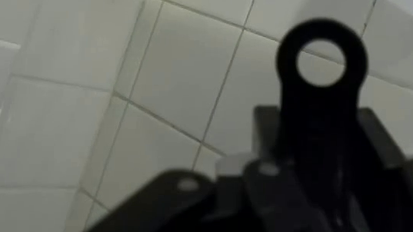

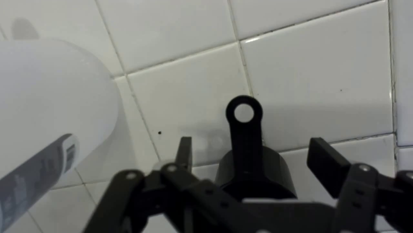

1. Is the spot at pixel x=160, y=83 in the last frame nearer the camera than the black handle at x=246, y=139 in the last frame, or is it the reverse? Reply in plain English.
Between the black handle at x=246, y=139 in the last frame and the spot at pixel x=160, y=83 in the last frame, the nearer to the camera turns out to be the black handle at x=246, y=139 in the last frame.
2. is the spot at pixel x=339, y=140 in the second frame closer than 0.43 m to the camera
Yes.
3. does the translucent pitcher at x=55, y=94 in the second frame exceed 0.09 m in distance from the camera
Yes.
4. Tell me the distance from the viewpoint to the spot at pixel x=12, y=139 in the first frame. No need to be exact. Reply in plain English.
The spot at pixel x=12, y=139 in the first frame is at a depth of 0.54 m.
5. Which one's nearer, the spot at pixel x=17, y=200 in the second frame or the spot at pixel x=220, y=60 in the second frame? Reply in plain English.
Between the spot at pixel x=17, y=200 in the second frame and the spot at pixel x=220, y=60 in the second frame, the lens is nearest to the spot at pixel x=17, y=200 in the second frame.
